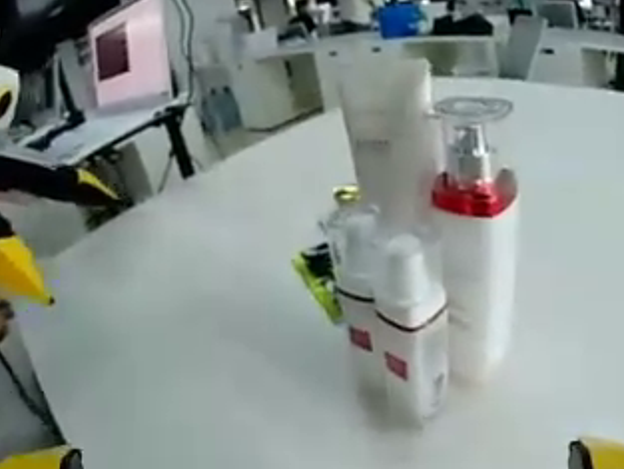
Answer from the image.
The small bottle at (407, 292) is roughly 32 mm across.
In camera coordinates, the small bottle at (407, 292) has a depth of 184 mm.
